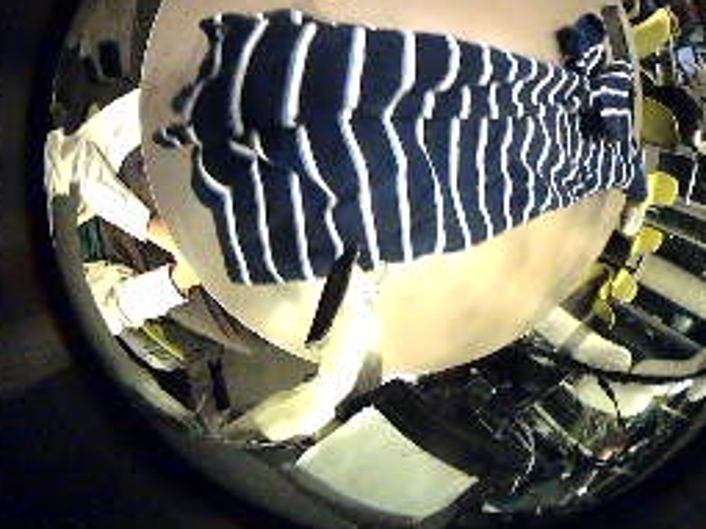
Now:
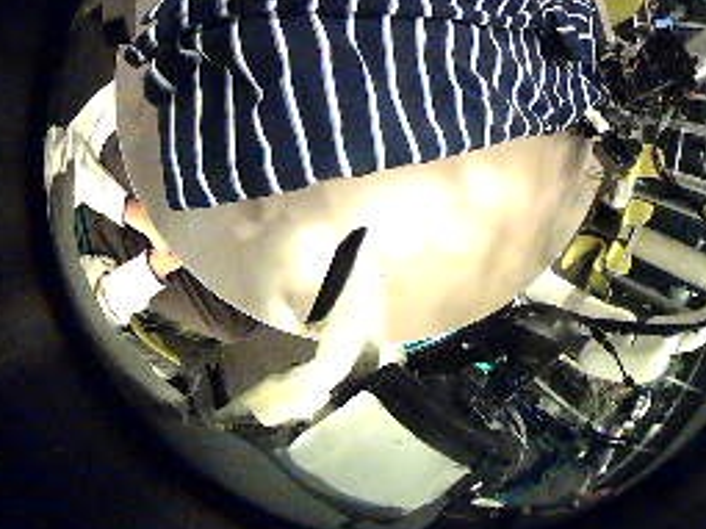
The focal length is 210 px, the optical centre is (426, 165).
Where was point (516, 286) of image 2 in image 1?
[526, 327]
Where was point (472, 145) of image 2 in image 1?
[512, 226]
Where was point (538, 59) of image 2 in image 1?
[577, 137]
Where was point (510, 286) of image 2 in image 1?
[521, 328]
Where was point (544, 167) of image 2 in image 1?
[567, 229]
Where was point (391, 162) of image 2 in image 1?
[449, 247]
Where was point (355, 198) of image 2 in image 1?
[408, 272]
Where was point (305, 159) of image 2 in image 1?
[375, 254]
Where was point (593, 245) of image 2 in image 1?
[601, 271]
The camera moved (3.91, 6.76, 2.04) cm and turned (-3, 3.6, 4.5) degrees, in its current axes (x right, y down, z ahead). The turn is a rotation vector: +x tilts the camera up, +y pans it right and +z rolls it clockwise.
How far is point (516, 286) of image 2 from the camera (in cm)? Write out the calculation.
Match in image 1: (526, 327)
Lens distortion: too large to triangulate
Estimated depth ≈ 35.2 cm
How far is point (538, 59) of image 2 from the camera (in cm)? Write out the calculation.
Match in image 1: (577, 137)
Lens distortion: too large to triangulate
Estimated depth ≈ 22.3 cm
